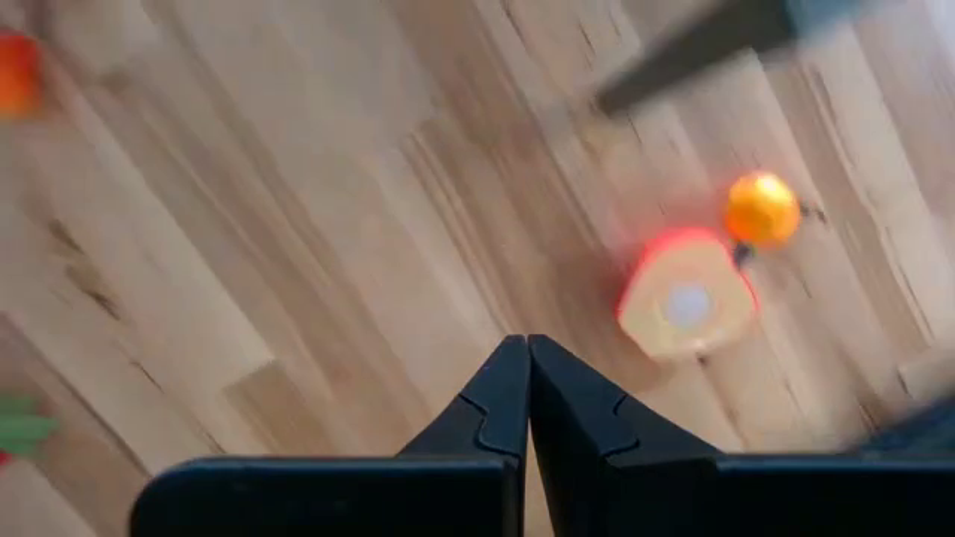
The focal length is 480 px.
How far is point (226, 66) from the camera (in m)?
0.208
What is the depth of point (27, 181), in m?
0.212
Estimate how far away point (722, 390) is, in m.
0.249
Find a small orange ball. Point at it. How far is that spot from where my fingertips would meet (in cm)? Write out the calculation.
Where the fingertips would meet: pixel (534, 351), depth ~ 10.9 cm
Small orange ball: pixel (761, 211), depth ~ 20.9 cm
Forward = object depth - fingertip depth = 20.9 - 10.9 = 10.0 cm
Right of the fingertips ~ 10.9 cm
Down from the fingertips ~ -4.4 cm
Straight-line distance = sqrt(forward**2 + right**2 + down**2) = sqrt(10.0**2 + 10.9**2 + (-4.4)**2) = 15.4 cm
